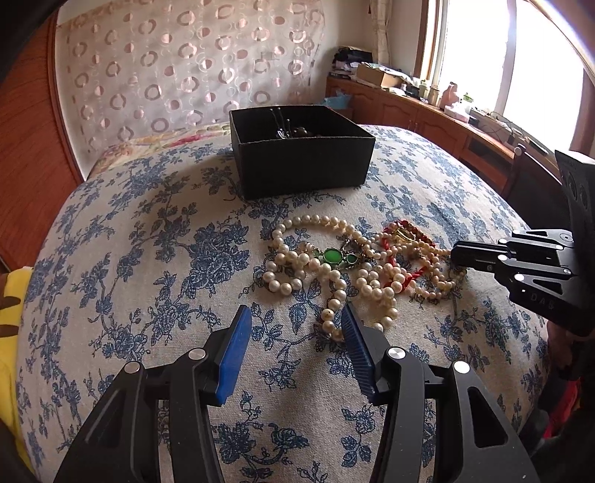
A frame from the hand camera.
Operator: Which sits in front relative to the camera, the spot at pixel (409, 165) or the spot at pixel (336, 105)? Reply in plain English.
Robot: The spot at pixel (409, 165).
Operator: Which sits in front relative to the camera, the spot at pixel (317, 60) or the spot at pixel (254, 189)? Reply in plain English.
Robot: The spot at pixel (254, 189).
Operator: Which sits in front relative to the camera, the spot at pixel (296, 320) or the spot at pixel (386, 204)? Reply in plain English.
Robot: The spot at pixel (296, 320).
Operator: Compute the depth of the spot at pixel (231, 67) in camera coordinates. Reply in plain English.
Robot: I'd say 138.9 cm.
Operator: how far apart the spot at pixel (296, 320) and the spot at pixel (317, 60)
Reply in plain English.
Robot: Around 233.7 cm, point to point.
